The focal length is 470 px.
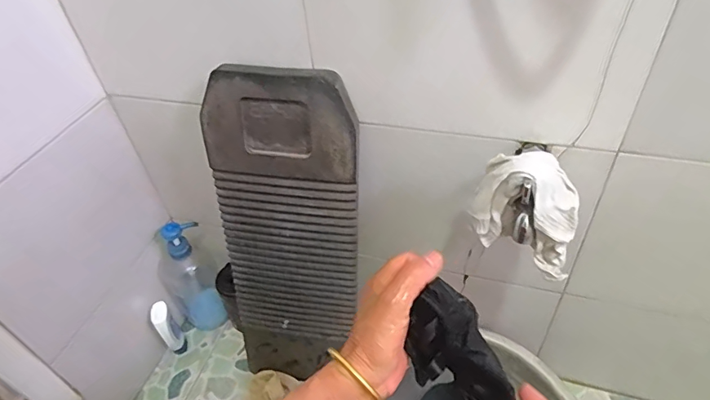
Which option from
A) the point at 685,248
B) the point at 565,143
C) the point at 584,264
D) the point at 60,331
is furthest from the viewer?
the point at 60,331

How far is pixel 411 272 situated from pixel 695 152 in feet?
1.081

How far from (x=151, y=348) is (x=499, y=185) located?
696 mm

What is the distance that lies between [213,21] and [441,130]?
1.455 feet

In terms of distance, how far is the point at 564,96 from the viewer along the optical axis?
1.522 ft

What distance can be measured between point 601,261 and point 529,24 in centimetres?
33.5

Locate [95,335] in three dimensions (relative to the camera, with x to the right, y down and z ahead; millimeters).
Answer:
(-402, 209, 728)

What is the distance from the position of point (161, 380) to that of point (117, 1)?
0.637 meters

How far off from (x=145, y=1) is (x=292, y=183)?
0.360 metres

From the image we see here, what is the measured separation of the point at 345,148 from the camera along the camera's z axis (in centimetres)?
54.8

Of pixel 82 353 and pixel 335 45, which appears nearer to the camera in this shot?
pixel 335 45

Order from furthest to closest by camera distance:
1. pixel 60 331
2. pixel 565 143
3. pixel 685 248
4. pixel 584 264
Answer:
1. pixel 60 331
2. pixel 584 264
3. pixel 685 248
4. pixel 565 143

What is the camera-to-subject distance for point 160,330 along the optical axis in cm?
80.7

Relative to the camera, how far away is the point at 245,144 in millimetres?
572

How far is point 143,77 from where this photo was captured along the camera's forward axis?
788mm

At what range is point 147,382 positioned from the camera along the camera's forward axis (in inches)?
33.18

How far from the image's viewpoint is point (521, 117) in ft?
1.630

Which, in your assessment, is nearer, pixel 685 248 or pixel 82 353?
pixel 685 248

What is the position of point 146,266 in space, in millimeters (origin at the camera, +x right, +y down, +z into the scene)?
(-355, 113, 800)

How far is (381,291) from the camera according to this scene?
0.363 m

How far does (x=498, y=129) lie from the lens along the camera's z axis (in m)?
0.515

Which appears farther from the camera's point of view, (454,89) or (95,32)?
(95,32)

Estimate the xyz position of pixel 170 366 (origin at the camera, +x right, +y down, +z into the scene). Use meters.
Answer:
(-0.340, 0.307, 0.868)
